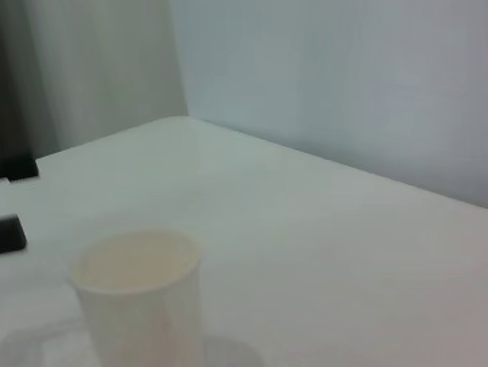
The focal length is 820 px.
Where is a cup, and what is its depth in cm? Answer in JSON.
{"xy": [142, 324], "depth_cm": 40.3}
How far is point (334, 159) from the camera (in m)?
0.707
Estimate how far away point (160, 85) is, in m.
1.193
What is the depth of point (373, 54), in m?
0.622
